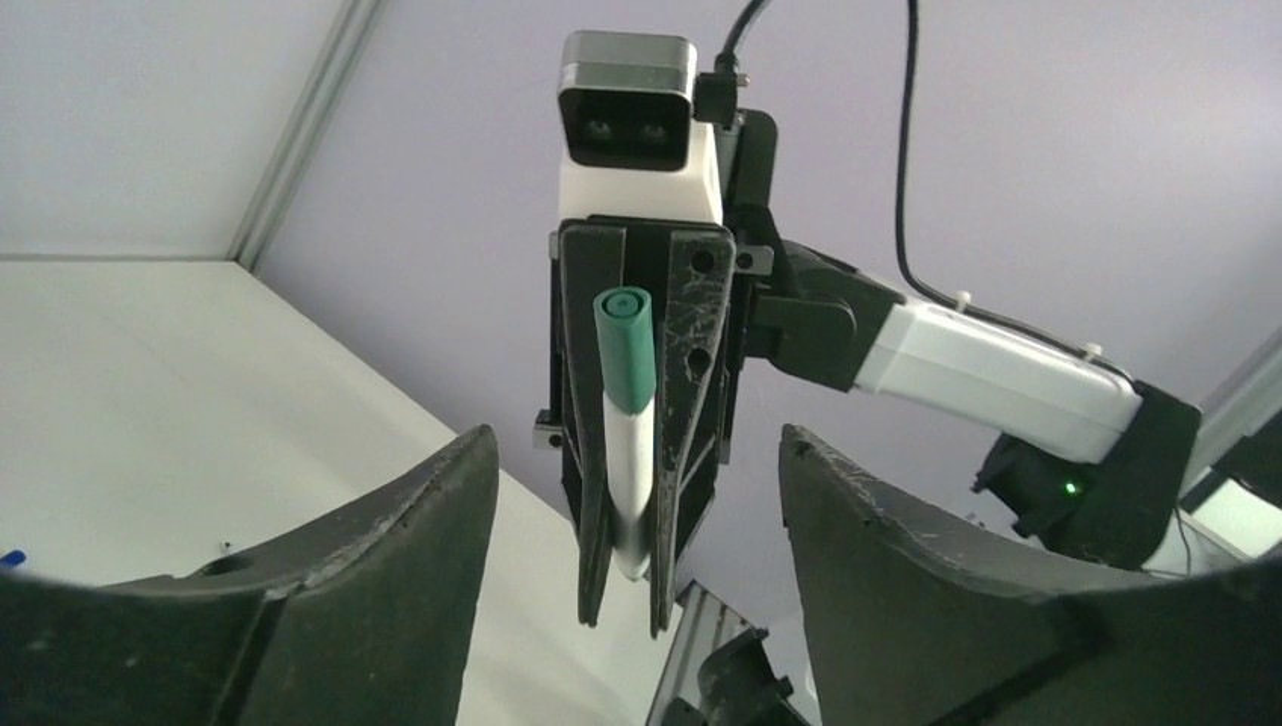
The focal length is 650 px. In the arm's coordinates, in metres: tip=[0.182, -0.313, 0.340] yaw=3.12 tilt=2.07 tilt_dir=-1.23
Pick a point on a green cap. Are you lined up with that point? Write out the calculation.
Green cap: pixel (620, 306)
Where the gripper would land if lowered vertically: (637, 442)
Gap right in the picture ≈ -0.021 m
Gap up in the picture ≈ -0.005 m, after correcting for the viewing angle (in raw pixels, the point is above the landing spot)
Picture right, in the arm's axes = (cos(yaw), sin(yaw)) = (cos(3.12), sin(3.12)) = (-1.000, 0.022)
Picture up, in the arm's axes = (-sin(yaw), cos(yaw)) = (-0.022, -1.000)
Move = gap right * picture right + gap up * picture up = -0.021 * (-1.000, 0.022) + (-0.005) * (-0.022, -1.000) = (0.021, 0.005) m
Goal = tip + move = (0.182, -0.313) + (0.021, 0.005) = (0.203, -0.308) m
Length of the move = sqrt(0.021^2 + 0.005^2) = 0.022 m
Lined up (within 0.02 m)? 0.022 >= 0.02, so no
